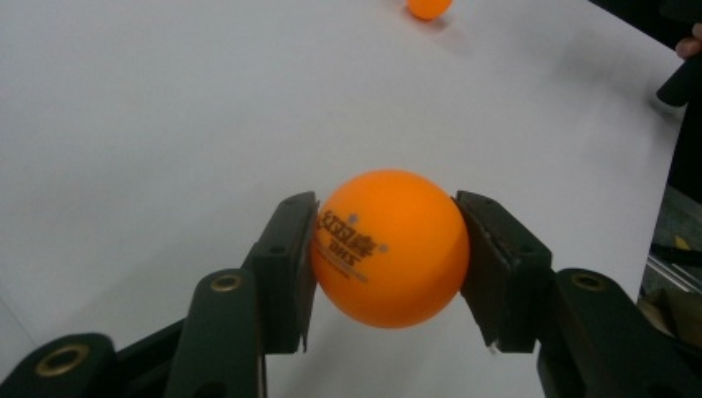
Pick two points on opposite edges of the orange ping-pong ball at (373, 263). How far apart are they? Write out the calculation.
Real size: about 3.7 cm
Opposite edges: (334, 303), (444, 193)
Size in pixels = sqrt((444 - 334)^2 + (303 - 193)^2) = 156 px
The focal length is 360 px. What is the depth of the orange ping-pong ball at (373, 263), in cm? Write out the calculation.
Depth = focal length * real size / size in pixels = 360 * 3.7 / 156 = 8.5 cm
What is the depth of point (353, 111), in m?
0.22
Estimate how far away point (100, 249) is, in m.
0.14
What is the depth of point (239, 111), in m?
0.20
